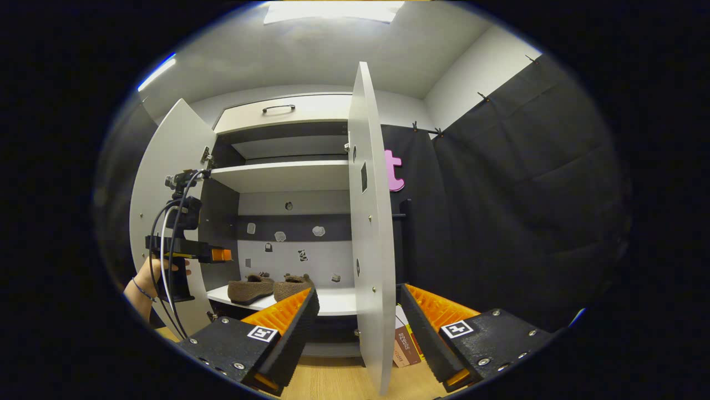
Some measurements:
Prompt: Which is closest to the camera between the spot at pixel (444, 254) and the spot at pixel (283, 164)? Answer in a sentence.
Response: Of the spot at pixel (444, 254) and the spot at pixel (283, 164), nearest the camera position is the spot at pixel (283, 164).

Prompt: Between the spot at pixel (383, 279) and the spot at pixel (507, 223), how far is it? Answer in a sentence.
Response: The real-world distance between the spot at pixel (507, 223) and the spot at pixel (383, 279) is approximately 83.3 centimeters.

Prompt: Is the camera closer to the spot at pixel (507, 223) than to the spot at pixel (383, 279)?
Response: No.

